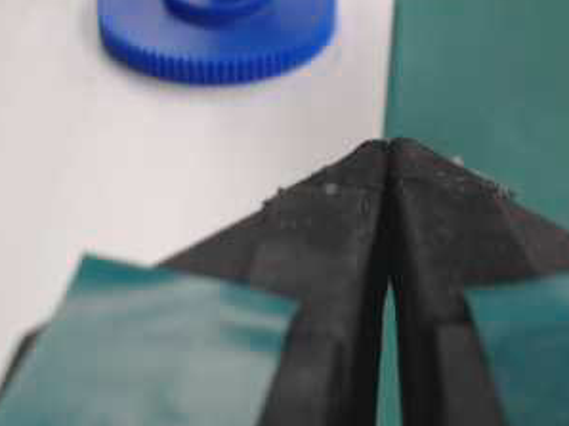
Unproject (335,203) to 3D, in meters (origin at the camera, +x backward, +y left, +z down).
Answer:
(-0.122, -0.005, -0.001)

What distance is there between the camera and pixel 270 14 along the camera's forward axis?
0.61m

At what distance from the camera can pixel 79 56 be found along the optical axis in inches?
24.14

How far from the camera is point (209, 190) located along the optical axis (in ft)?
1.75

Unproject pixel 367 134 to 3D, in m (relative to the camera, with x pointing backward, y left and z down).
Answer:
(-0.565, -0.039, -0.036)

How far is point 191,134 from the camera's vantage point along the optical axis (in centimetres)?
56.2

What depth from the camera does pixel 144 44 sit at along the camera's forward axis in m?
0.59

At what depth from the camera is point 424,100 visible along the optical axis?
593 mm

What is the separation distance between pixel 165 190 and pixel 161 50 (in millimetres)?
90

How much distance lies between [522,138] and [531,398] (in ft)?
1.65

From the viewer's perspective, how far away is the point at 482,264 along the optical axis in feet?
0.35

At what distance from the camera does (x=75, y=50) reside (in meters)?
0.62

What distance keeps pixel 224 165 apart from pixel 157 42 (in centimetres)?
8.7

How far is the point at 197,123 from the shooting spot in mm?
569

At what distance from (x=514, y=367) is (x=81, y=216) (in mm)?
445

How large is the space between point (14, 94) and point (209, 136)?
0.10m

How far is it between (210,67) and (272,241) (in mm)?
481

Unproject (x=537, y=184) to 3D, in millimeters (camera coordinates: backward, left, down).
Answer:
(-546, -114, -13)
